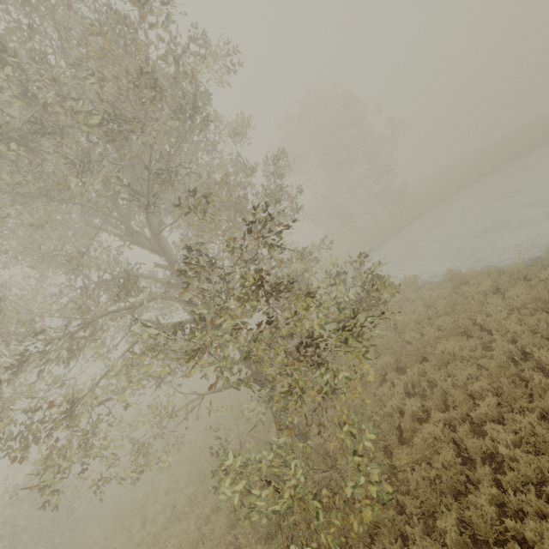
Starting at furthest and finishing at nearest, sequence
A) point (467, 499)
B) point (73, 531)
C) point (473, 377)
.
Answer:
point (73, 531), point (473, 377), point (467, 499)

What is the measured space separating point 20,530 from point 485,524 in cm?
1837

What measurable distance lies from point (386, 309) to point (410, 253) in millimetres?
12342

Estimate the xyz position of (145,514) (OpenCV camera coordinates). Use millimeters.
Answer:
(-5207, 9669, 11070)

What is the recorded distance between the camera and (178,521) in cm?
994

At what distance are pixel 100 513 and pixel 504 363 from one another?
18787 millimetres

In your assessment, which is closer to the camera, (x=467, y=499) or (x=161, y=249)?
(x=467, y=499)

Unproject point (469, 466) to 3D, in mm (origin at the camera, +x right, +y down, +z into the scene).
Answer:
(4116, 4043, 5789)

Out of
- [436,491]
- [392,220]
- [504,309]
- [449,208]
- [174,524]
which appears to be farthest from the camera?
[392,220]

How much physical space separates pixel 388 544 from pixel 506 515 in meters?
2.17

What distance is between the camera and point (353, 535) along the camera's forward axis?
443 centimetres

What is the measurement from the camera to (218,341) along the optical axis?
16.0ft

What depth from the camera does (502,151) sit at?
2805 centimetres

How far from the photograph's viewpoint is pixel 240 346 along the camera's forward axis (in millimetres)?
5609

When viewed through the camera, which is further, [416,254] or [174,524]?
[416,254]

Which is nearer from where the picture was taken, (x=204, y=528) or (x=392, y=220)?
(x=204, y=528)

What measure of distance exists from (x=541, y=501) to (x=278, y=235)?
6.35 metres

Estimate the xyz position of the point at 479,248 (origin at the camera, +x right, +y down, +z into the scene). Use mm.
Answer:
(10782, -1373, 14406)

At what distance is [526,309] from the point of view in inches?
331

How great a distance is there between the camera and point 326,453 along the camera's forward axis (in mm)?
8477
